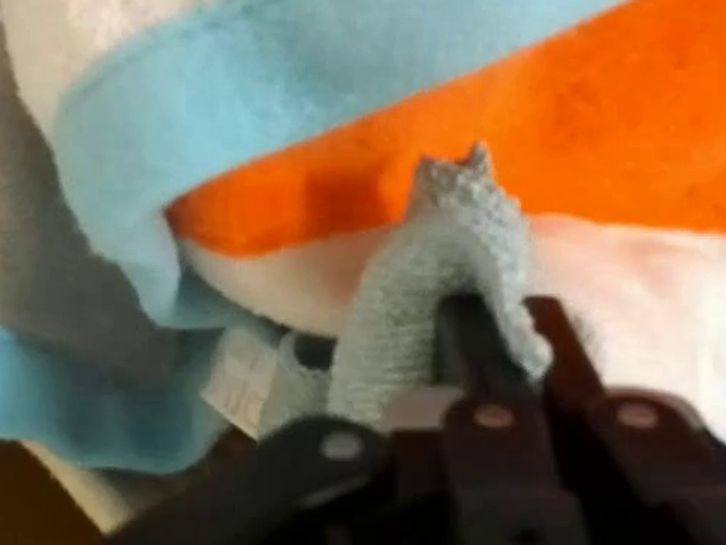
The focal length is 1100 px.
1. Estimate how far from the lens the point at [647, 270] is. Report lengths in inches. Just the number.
9.1
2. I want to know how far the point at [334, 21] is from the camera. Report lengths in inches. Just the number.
6.5
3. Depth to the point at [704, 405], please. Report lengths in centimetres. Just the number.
23.3
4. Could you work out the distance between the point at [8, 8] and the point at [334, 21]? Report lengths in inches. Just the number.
2.3
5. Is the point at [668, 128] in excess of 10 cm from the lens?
yes
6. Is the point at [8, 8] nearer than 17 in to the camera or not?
yes
